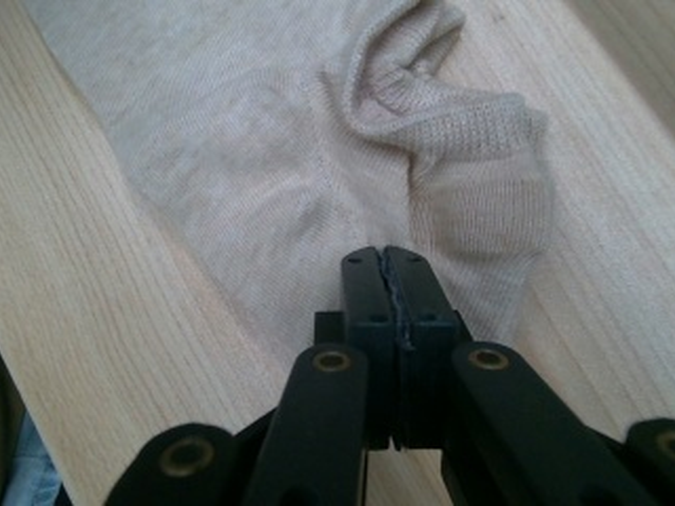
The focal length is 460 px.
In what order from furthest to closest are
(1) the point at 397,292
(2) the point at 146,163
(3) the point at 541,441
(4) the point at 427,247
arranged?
(2) the point at 146,163, (4) the point at 427,247, (1) the point at 397,292, (3) the point at 541,441

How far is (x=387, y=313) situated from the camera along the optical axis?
0.227 feet

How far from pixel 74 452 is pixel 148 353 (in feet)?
0.107

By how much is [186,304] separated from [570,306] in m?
0.095

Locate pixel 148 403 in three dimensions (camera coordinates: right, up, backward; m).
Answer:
(-0.049, -0.039, -0.118)

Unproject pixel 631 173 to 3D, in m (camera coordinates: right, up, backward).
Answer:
(0.071, 0.019, -0.109)

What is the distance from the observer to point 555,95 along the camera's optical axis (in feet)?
0.370

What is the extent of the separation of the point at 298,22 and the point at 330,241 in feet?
0.200

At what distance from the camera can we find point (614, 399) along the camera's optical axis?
105mm

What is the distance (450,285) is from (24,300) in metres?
0.113

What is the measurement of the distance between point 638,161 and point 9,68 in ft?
0.562

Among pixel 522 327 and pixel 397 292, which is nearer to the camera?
pixel 397 292

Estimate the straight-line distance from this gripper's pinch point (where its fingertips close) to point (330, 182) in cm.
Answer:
2.7

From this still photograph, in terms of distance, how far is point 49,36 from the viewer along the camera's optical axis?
13.1 centimetres

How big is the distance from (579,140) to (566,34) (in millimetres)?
27

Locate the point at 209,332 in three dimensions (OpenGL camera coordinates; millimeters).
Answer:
(-33, -20, -118)

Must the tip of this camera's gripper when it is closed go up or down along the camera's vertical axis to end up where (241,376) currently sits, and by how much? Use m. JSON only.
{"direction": "down", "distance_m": 0.025}

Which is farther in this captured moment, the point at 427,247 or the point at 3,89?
the point at 3,89

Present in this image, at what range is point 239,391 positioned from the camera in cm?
11.5

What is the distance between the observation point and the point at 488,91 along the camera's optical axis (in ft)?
0.372

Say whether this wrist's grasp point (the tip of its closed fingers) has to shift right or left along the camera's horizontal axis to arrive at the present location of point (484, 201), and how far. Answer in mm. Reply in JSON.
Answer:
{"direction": "right", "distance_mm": 25}

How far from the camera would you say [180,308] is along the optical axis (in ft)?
0.391

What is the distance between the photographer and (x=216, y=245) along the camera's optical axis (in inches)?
4.71

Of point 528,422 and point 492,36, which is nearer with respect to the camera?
point 528,422

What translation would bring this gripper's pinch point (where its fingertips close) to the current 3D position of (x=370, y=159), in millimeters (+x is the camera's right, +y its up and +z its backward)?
(-2, 30, -1)

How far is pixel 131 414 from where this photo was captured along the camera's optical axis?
11.8 centimetres

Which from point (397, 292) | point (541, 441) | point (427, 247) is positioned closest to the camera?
point (541, 441)
